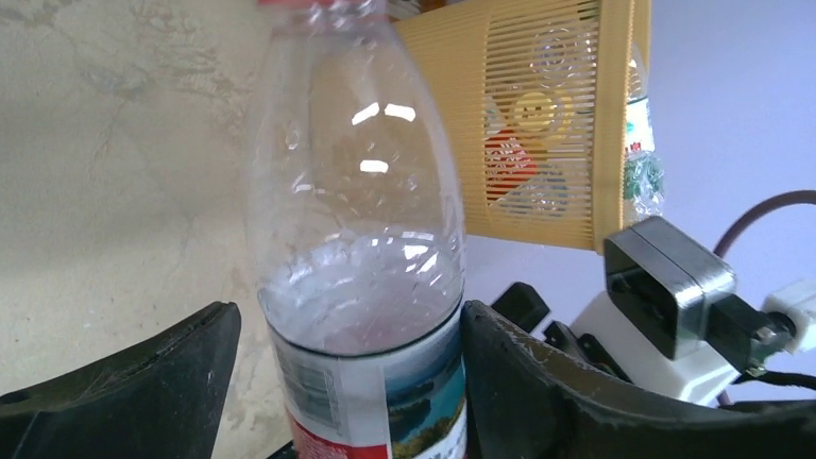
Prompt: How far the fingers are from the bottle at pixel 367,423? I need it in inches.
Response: I'd put it at 1.4 inches.

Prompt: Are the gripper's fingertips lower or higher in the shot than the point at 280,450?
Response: The gripper's fingertips are higher in the shot.

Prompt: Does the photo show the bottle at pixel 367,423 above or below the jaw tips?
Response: The bottle at pixel 367,423 appears below the jaw tips in the photo.

